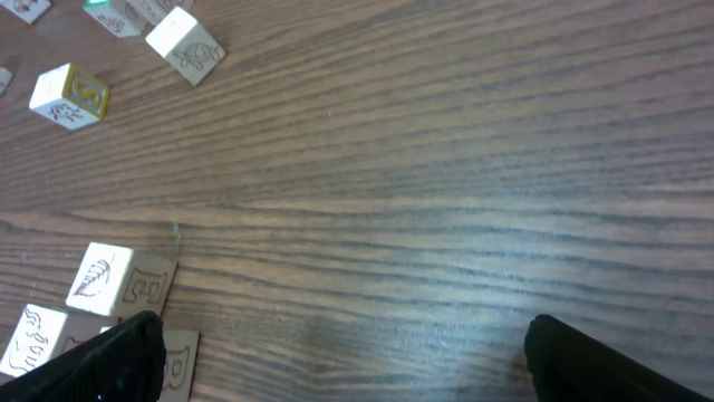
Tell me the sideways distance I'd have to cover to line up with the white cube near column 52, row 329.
0.140 m to the left.

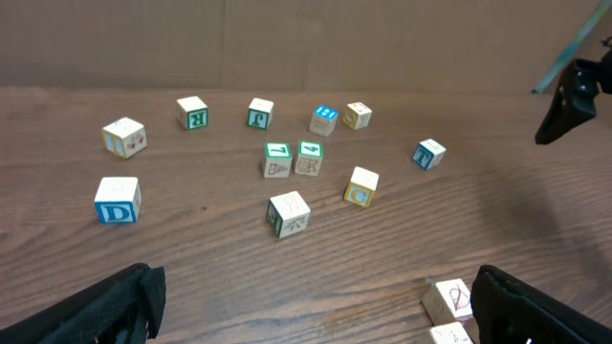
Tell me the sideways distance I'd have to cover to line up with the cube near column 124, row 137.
0.193 m to the left.

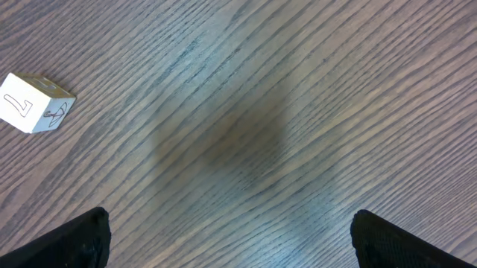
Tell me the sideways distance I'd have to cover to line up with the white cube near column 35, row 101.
0.135 m to the left.

